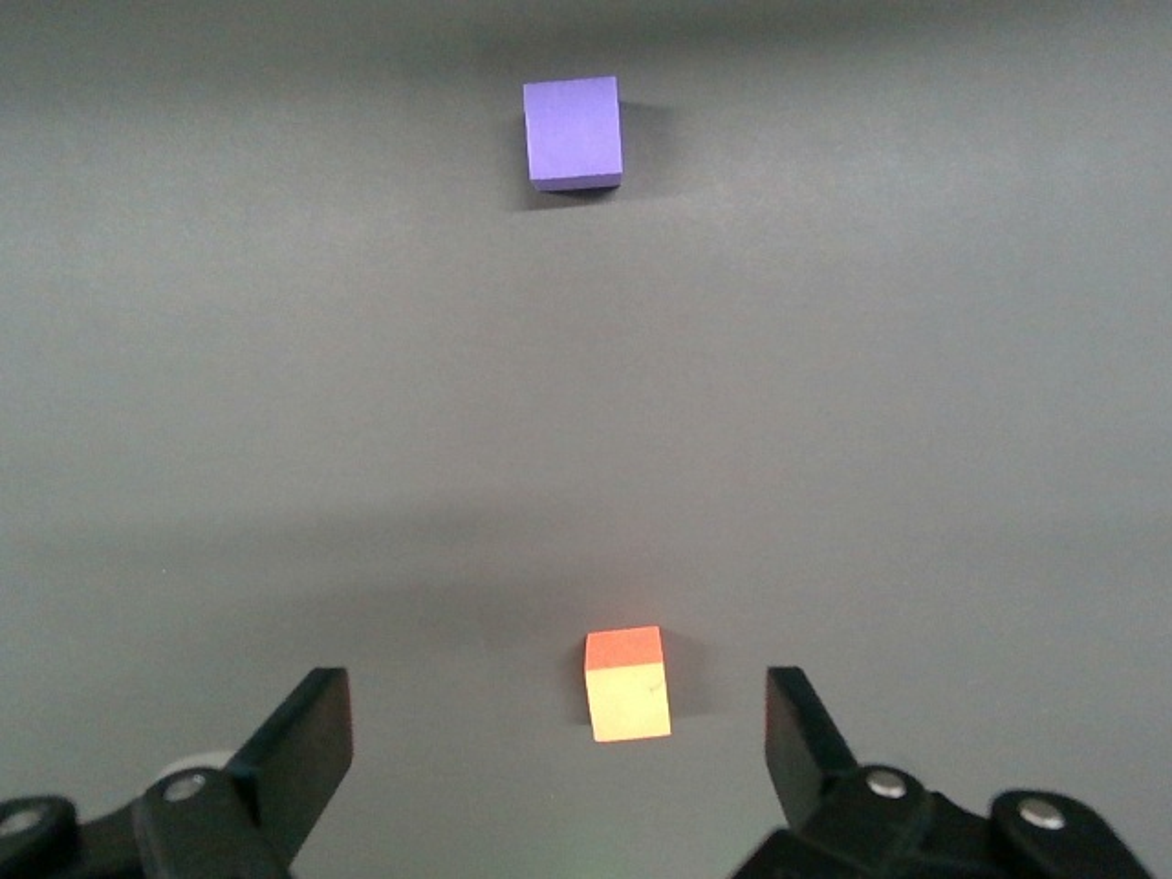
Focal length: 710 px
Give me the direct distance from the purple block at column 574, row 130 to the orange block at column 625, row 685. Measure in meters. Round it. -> 0.40 meters.
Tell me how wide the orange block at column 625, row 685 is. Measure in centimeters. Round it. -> 6 centimeters.
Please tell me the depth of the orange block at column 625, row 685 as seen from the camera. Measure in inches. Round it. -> 21 inches.
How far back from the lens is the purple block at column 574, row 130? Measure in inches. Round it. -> 18 inches.
